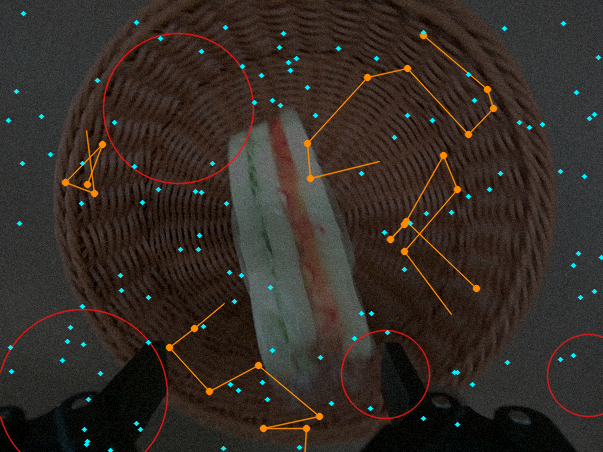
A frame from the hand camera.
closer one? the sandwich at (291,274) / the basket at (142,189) the sandwich
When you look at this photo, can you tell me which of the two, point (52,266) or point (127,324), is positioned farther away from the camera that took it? point (52,266)
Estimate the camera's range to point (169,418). 11.8 inches
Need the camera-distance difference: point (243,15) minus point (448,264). -2.1 inches
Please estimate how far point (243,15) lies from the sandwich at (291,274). 6.0 inches
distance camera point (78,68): 9.8 inches
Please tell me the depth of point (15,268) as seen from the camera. 10.9 inches
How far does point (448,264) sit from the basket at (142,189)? 8.6 inches
